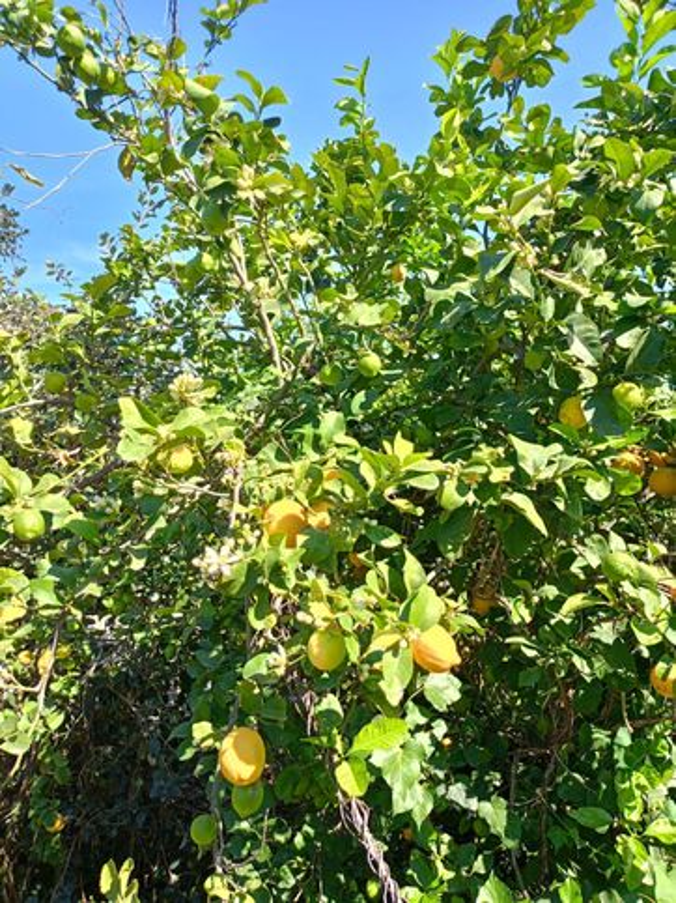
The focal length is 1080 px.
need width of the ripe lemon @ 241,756 About 0.06 meters.
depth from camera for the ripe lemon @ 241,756 About 1.45 meters.
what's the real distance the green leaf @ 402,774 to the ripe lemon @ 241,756 About 0.22 meters.
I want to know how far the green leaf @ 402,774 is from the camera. About 1.42 meters.
